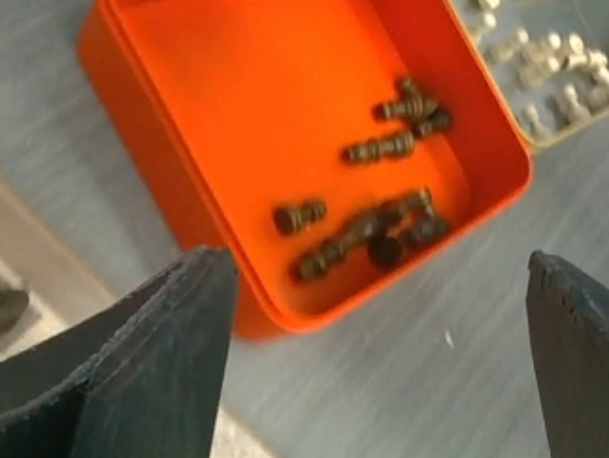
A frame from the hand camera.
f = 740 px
which farther pixel x=174, y=328 or pixel x=180, y=176:
Pixel x=180, y=176.
camera range to pixel x=378, y=29:
45 centimetres.
pixel x=572, y=281 depth estimate:
12 centimetres.
